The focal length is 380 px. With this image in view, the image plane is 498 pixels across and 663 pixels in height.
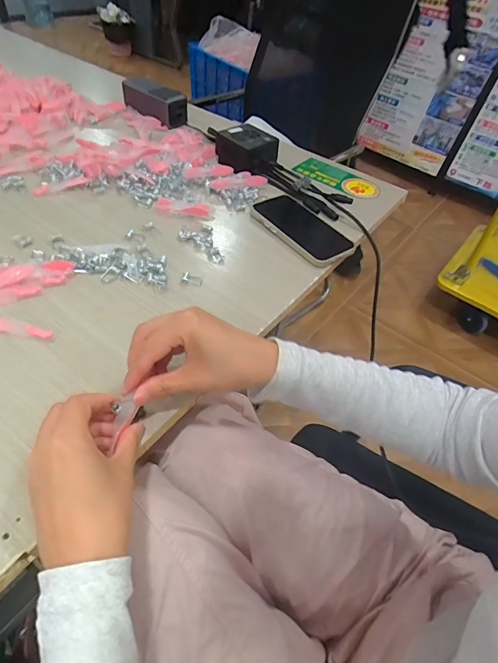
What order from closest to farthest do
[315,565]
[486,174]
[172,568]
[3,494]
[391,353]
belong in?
1. [3,494]
2. [172,568]
3. [315,565]
4. [391,353]
5. [486,174]

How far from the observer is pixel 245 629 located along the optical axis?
0.313 m

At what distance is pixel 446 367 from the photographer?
4.257ft

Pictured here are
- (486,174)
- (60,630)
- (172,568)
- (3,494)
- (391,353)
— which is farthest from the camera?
(486,174)

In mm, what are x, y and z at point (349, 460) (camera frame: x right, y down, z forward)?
(124, 159, 469)

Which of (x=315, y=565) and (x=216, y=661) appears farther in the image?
(x=315, y=565)

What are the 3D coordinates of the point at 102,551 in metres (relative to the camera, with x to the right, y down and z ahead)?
(-0.082, 0.123, 0.213)

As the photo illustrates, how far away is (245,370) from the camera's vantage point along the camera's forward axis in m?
0.287

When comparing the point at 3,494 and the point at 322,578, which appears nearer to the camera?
the point at 3,494

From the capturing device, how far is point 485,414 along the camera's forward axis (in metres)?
0.296

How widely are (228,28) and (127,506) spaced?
237.8cm

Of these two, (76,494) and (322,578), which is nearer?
(76,494)

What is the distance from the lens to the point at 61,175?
21.54 inches

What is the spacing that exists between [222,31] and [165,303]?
217.8 centimetres

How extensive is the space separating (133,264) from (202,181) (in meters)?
0.218

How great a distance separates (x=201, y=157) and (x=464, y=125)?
1.990 m

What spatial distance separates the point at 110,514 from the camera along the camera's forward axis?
0.228m

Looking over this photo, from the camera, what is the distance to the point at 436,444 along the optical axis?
1.076ft

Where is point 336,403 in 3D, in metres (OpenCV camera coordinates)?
(0.072, 0.059, 0.316)

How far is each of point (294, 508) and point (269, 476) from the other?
3.9 centimetres

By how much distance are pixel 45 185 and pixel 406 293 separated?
1.327 m

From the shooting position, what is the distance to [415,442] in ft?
1.082

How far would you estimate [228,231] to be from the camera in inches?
19.69
